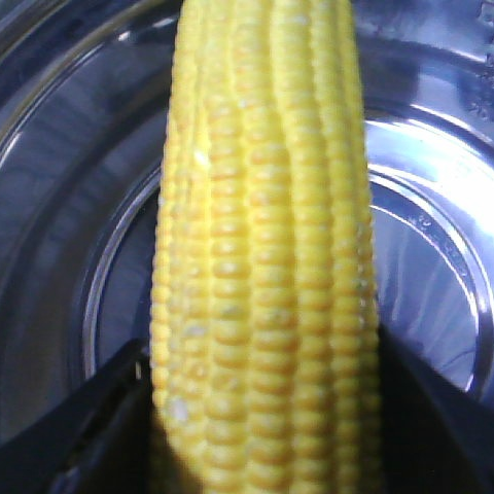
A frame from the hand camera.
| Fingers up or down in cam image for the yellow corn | up |
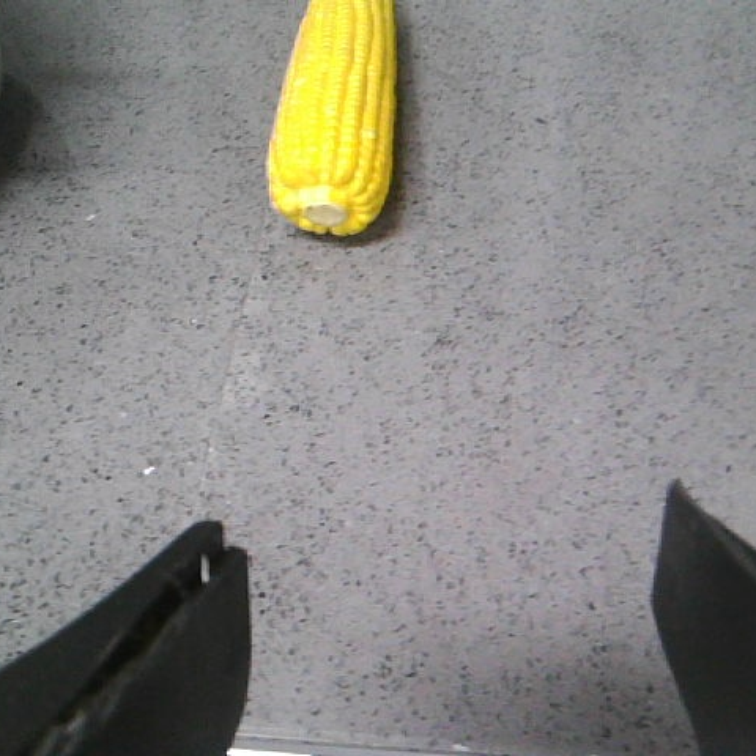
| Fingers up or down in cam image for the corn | up |
